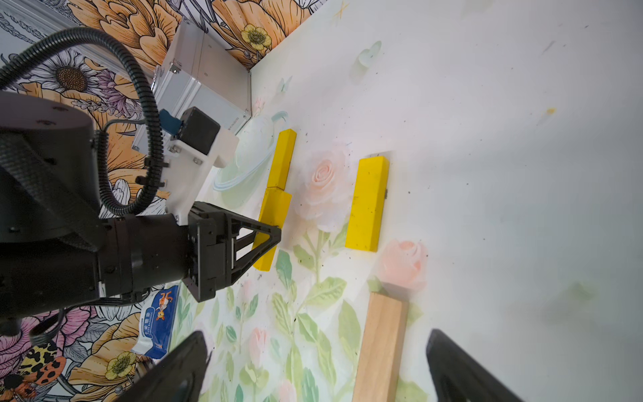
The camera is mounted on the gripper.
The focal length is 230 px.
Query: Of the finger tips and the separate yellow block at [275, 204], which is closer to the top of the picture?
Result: the separate yellow block at [275, 204]
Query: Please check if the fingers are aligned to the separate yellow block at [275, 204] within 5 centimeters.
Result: no
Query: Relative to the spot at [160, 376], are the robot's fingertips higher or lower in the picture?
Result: higher
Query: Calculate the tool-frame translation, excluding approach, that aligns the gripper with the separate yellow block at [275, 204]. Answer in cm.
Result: 5.4 centimeters left; 3.6 centimeters down
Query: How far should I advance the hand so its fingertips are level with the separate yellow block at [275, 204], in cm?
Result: 20.0 centimeters
